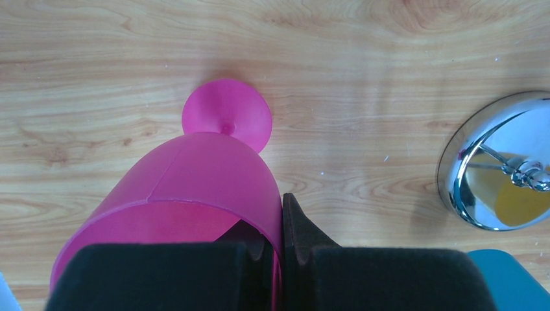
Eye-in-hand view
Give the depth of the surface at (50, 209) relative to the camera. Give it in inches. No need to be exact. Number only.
11
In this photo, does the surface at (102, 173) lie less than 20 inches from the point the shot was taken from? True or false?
True
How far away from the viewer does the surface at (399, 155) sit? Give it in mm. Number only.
275
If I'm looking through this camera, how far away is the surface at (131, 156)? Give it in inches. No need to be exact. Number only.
10
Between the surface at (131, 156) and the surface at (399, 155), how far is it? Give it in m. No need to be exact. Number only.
0.26
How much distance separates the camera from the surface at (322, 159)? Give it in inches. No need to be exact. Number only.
11
